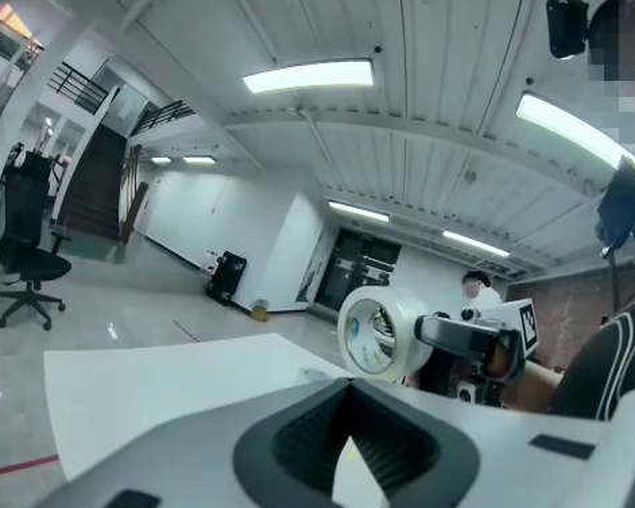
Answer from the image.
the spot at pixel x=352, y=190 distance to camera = 144.1 in
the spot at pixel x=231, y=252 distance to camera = 135.0 in
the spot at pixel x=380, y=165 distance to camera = 102.0 in
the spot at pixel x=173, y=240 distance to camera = 164.5 in
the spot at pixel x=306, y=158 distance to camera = 124.9 in
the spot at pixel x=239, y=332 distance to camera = 96.1 in
